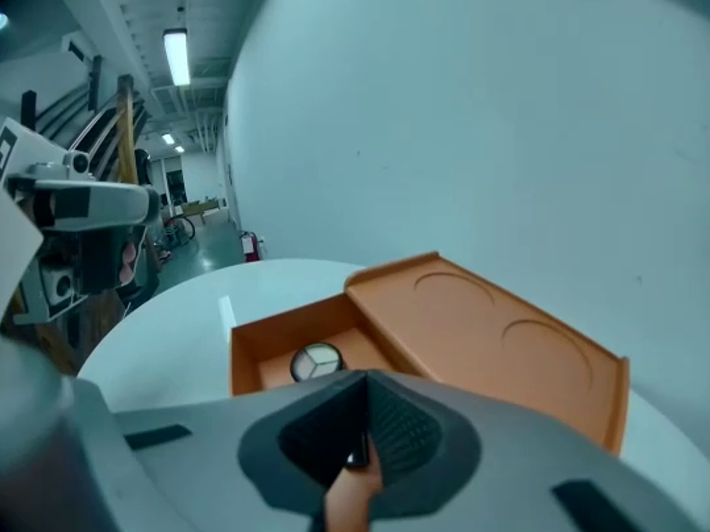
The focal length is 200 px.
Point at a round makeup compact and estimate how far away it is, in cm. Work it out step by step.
Position in the image: (316, 361)
Endpoints: (290, 368), (341, 352)
Span in the image = sqrt((341 - 290)^2 + (368 - 352)^2) = 53 px
Physical span: about 5.0 cm
Distance from the camera = focal length * physical span / span in the image = 200 * 5.0 / 53 = 18.9 cm
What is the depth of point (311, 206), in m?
0.654
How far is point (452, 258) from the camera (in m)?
0.307
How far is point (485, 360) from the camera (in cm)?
12.3
